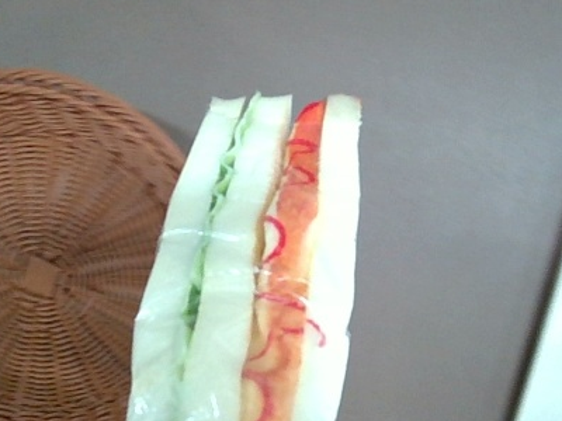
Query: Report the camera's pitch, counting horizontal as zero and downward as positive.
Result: 87°.
